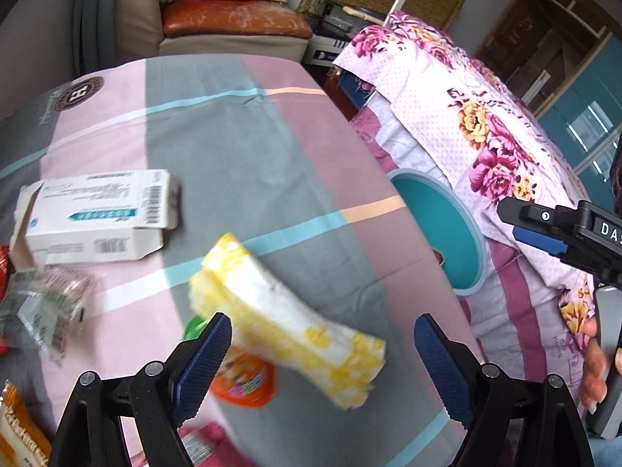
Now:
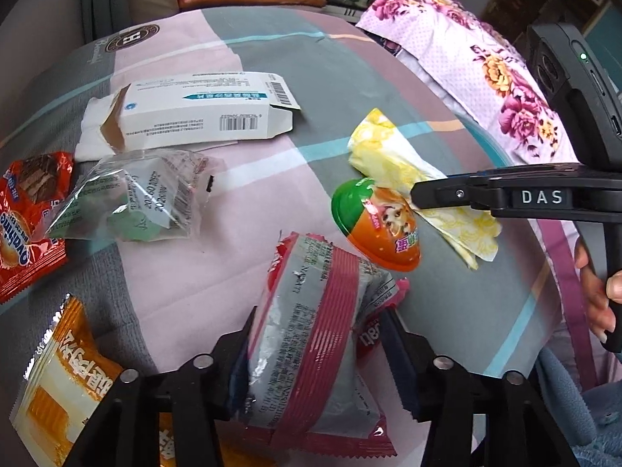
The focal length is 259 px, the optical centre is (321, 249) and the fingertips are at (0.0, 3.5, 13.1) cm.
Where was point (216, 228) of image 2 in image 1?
[92, 348]
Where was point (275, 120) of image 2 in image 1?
[142, 241]
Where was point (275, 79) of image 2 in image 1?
[159, 181]
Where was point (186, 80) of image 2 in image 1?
[80, 186]
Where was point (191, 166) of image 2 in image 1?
[70, 296]
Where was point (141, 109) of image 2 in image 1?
[39, 228]
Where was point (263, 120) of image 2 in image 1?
[130, 242]
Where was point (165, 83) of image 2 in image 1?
[64, 190]
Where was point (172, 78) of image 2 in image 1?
[72, 182]
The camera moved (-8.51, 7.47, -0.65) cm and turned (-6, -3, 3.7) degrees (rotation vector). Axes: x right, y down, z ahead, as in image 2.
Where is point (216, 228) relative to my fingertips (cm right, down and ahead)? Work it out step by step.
Same point in image 1: (92, 348)
Lens distortion: too large to triangulate
Estimated depth ~ 13.3 cm
Right of the camera ~ -5.7 cm
Down from the camera ~ -1.2 cm
Offset = (right, down, depth) - fingertips = (-5.7, -1.2, 13.3) - (0.0, 3.5, 13.1) = (-5.7, -4.7, 0.2) cm
Would closing now pinch that exact spot? no
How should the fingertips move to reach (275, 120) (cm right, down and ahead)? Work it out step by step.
Same point in image 1: (142, 241)
Lens distortion: too large to triangulate
Estimated depth ~ 16.0 cm
Right of the camera ~ -3.1 cm
Down from the camera ~ -8.8 cm
Offset = (right, down, depth) - fingertips = (-3.1, -8.8, 16.0) - (0.0, 3.5, 13.1) = (-3.1, -12.3, 2.9) cm
Would closing now pinch that exact spot? no
